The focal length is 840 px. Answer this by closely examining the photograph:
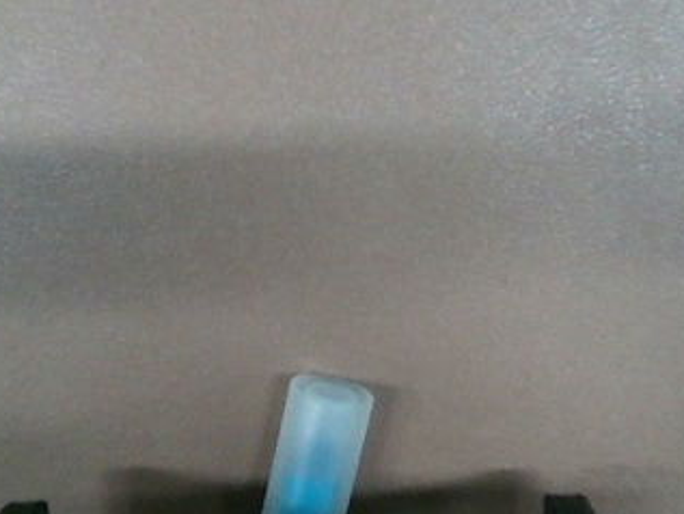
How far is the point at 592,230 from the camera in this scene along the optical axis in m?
0.151

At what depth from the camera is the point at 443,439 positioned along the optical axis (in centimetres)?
15.9

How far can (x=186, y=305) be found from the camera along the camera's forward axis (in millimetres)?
157

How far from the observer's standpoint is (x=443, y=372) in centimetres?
15.7

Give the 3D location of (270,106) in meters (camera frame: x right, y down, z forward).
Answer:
(-0.013, -0.027, 0.151)

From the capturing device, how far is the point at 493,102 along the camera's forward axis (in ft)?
0.487

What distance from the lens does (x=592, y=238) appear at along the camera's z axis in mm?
151

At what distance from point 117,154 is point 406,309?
2.38 inches

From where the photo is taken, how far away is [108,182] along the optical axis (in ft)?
0.508

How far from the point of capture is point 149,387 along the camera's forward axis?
16.0cm

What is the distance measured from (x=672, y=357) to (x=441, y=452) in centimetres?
4.6

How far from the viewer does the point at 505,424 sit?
0.516 feet

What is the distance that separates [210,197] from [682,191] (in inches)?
3.38

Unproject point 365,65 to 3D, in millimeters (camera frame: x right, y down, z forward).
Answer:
(4, -34, 149)

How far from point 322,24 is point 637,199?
6.5 cm

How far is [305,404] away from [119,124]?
0.202 ft

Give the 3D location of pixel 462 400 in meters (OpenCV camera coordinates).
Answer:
(0.023, 0.027, 0.157)

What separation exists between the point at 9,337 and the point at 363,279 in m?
0.068
